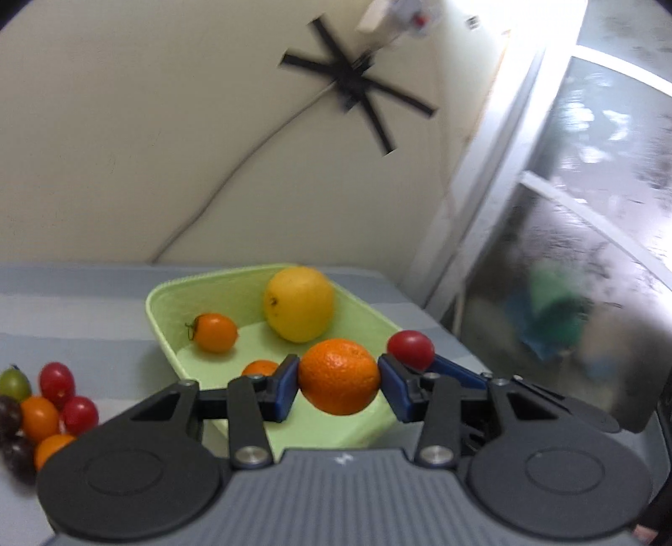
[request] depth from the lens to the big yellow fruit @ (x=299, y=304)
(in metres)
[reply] 0.244 m
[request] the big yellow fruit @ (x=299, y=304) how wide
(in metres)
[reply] 0.062 m
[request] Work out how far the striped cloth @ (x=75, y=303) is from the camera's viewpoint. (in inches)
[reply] 8.1 in
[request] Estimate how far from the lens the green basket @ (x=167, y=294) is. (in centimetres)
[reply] 19.8 cm
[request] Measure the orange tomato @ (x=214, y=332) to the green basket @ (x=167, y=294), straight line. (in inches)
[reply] 1.8 in
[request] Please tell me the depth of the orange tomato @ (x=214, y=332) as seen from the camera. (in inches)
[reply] 8.5 in
